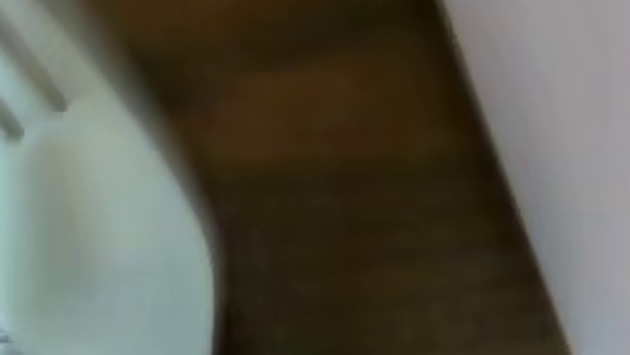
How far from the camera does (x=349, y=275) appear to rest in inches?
3.58

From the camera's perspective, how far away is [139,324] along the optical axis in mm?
83

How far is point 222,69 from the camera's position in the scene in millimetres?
84

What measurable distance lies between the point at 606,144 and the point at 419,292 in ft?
0.084

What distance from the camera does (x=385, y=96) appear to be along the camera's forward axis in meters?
0.086

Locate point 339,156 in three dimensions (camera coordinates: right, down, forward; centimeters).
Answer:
(0.2, -0.2, 8.7)

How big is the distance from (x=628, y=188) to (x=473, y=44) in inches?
0.82

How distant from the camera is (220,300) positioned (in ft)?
0.295

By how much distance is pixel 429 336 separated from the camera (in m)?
0.094

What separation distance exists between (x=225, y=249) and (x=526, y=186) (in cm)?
3.3

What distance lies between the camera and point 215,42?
0.083 metres

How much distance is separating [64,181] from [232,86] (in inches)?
0.80

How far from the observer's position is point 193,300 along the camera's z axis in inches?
3.32

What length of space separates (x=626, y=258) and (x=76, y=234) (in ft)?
0.185

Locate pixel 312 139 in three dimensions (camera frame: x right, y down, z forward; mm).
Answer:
(-1, -4, 87)

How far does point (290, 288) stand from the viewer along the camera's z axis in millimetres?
91

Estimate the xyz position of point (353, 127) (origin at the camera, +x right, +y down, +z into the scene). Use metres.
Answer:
(0.004, -0.005, 0.087)

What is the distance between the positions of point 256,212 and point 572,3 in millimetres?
38
